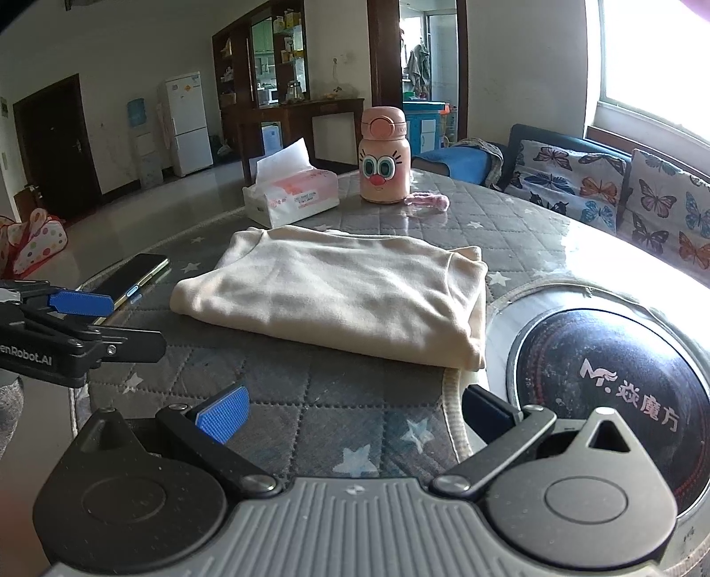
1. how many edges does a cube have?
A cube has 12 edges.
2. In this picture, how far from the camera is the point at <312, 146> (mm)? Just the number.
3005
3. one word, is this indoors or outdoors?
Indoors
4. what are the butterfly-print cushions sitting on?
A blue sofa
5. how far between the round black hob at <621, 391> and the cream garment at <337, 293>
[mm] Just the number.
258
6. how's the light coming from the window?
It's very bright and the window is blown out to white.
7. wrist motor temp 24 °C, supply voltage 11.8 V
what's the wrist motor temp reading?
The wrist motor is at 24 °C.
